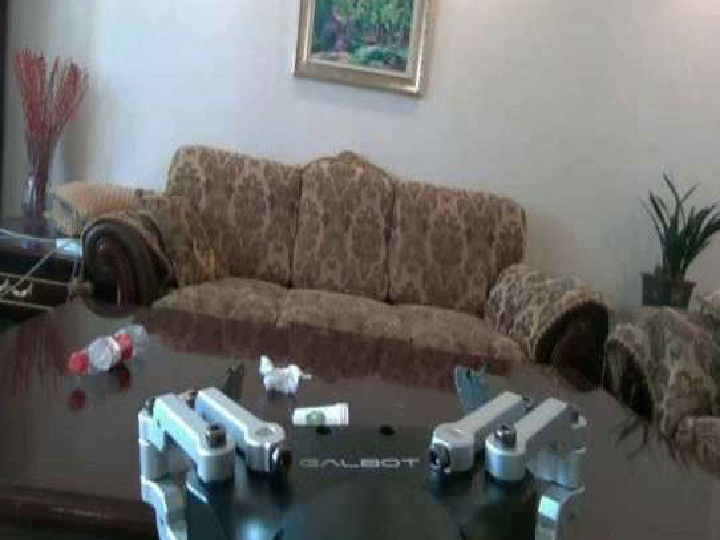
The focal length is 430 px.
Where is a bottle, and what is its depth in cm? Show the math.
Position in the image: (104, 353)
Opposite edges: (69, 371), (146, 331)
Apparent span = sqrt((146 - 69)^2 + (371 - 331)^2) = 87 px
Real span: about 18.9 cm
Distance = focal length * real span / apparent span = 430 * 18.9 / 87 = 93.4 cm
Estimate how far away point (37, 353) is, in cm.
101.5
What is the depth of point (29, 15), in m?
2.775
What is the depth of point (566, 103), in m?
2.816
